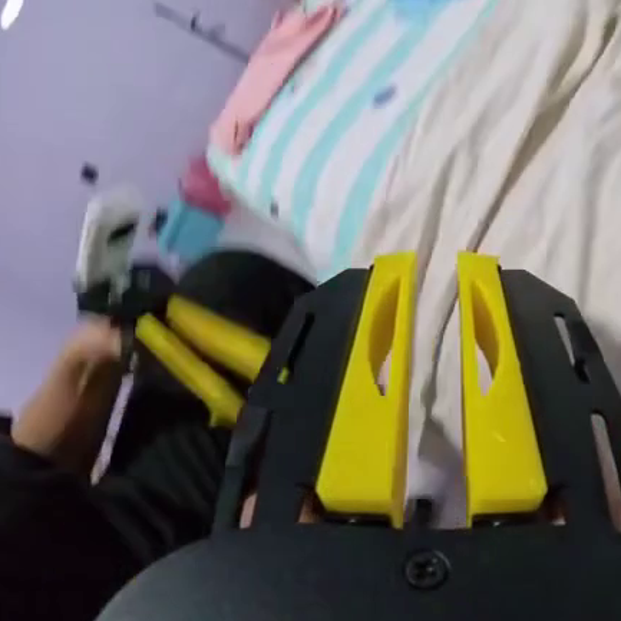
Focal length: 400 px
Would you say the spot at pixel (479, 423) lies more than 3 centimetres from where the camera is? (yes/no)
yes
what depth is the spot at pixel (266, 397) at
Roughly 8.3 centimetres.
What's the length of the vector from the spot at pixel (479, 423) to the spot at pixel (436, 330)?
~18.6 centimetres
